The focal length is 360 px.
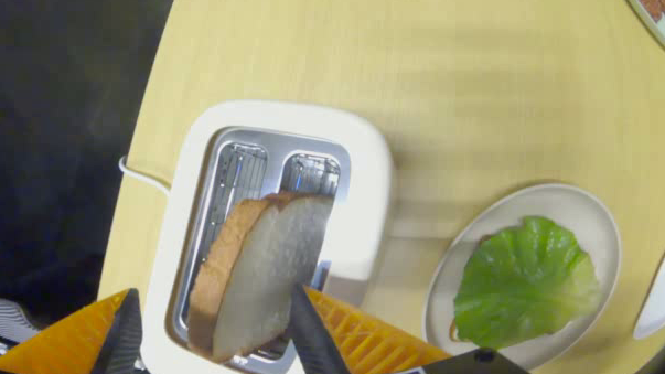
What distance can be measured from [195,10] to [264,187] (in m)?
0.37

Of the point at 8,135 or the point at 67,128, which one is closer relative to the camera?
the point at 8,135

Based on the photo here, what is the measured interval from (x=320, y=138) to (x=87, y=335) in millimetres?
145

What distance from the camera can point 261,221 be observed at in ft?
0.47

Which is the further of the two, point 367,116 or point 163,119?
point 163,119

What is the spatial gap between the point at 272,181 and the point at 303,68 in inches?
8.85

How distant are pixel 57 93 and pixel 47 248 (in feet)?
1.25

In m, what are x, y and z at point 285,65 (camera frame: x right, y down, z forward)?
(-0.046, -0.150, 0.371)

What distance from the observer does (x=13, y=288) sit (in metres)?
0.50

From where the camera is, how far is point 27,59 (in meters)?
0.37

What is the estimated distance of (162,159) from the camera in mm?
402

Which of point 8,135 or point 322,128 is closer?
point 322,128

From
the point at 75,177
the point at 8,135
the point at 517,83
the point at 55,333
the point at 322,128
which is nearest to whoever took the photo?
the point at 55,333

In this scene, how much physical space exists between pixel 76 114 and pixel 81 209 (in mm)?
238

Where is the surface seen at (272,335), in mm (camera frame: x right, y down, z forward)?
(-26, 93, 180)

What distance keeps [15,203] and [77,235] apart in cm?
18.5

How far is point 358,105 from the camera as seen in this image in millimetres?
353

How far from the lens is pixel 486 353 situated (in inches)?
3.47

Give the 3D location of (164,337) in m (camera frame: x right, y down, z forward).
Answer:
(-0.100, 0.116, 0.199)

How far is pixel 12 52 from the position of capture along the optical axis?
346 mm

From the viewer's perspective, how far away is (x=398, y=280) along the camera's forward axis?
0.34m

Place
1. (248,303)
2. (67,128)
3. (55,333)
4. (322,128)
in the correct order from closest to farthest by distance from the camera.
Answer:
1. (55,333)
2. (248,303)
3. (322,128)
4. (67,128)

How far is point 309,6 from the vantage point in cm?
36.7
